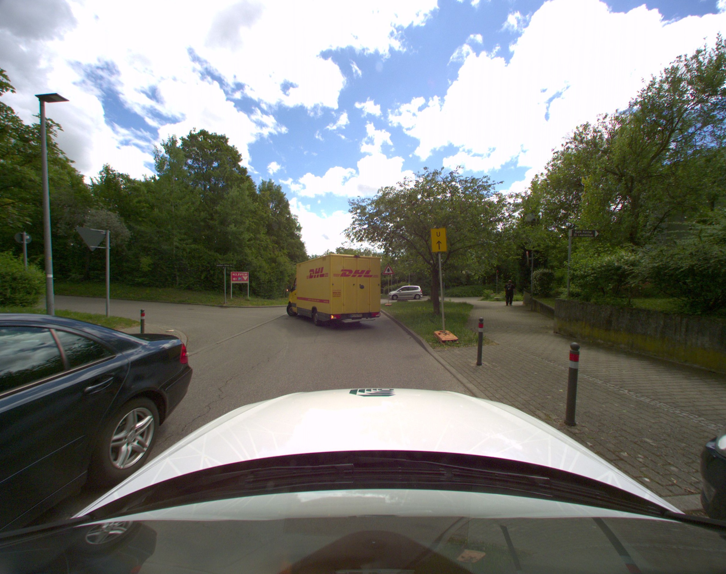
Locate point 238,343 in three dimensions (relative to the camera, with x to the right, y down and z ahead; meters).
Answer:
(-3.64, 1.60, 7.63)

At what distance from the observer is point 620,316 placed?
6.03 metres

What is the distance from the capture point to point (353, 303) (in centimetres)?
976

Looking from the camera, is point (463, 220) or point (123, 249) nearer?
point (463, 220)

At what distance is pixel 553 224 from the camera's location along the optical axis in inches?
599

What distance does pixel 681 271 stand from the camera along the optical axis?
4703 mm

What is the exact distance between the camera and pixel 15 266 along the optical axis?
977cm

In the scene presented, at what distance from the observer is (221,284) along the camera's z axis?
20666 millimetres

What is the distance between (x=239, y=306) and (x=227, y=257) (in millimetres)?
4161

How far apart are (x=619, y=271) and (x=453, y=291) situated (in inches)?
1058

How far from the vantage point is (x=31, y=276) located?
9.72m

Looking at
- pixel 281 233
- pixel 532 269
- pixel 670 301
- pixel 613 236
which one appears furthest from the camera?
pixel 281 233

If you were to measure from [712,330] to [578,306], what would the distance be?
2646 millimetres

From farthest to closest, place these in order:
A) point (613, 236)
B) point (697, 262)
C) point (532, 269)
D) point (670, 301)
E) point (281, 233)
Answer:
point (281, 233) > point (532, 269) > point (613, 236) > point (670, 301) > point (697, 262)

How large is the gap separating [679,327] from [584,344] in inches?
65.7

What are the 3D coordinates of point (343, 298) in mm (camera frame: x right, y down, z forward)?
(-852, 438, 9559)

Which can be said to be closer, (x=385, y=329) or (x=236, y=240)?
(x=385, y=329)

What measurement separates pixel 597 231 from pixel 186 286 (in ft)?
76.7

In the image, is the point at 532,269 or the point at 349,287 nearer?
the point at 349,287

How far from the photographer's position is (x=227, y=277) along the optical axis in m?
20.7

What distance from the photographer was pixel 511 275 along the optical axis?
36.3 m

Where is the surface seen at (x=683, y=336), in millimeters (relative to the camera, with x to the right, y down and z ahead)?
(5661, 900, 4875)

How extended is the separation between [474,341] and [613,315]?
307cm
